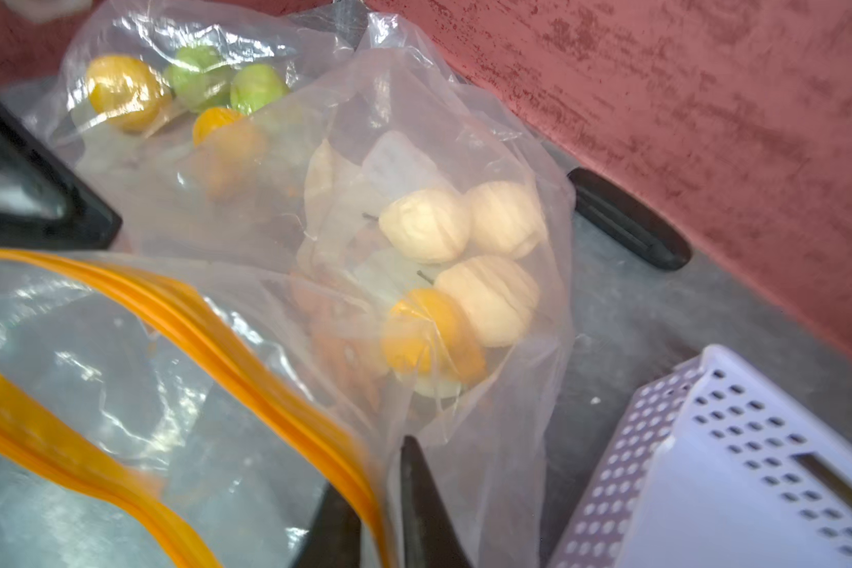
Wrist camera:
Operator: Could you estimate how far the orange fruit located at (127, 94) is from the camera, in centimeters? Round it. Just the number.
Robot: 35
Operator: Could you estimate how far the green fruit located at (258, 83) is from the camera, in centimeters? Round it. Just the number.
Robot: 37
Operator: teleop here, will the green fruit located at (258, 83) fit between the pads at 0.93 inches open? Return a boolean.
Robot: False
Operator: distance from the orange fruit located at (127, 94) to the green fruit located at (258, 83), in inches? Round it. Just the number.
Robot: 5
